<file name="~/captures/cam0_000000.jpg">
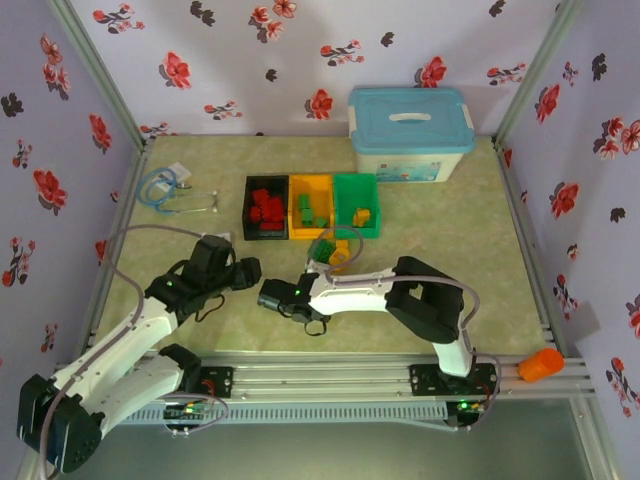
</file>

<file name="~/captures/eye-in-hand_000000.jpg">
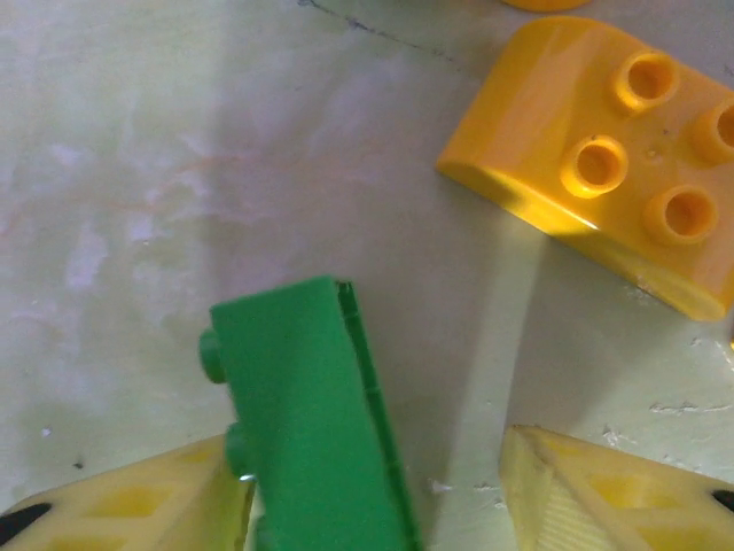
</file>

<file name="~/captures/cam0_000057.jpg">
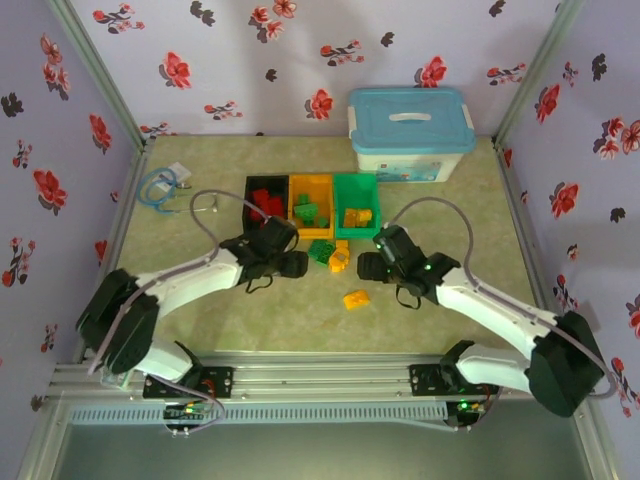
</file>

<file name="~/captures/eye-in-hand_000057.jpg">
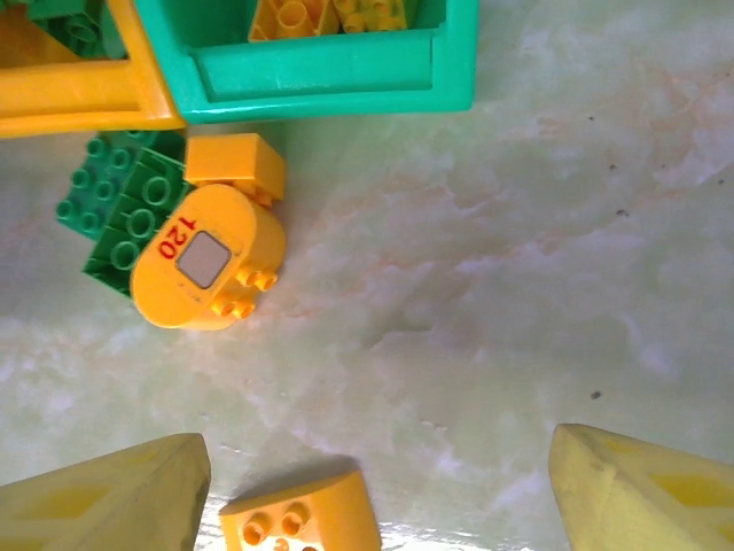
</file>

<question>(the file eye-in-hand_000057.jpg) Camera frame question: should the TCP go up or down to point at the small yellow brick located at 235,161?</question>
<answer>Shift up.</answer>
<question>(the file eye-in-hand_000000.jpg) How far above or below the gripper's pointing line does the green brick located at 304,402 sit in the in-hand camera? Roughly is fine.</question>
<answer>Should be 28 mm up.</answer>
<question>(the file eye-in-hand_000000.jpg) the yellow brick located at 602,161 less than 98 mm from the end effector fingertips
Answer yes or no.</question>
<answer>Yes</answer>
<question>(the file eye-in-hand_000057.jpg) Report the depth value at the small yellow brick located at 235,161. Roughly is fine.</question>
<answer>The camera is 181 mm from the small yellow brick located at 235,161.</answer>
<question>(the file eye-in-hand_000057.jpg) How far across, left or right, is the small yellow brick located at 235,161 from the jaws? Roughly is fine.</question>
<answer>Should be 56 mm left.</answer>
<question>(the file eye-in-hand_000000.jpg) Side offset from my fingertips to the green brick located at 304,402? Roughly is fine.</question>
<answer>Just about 11 mm left.</answer>
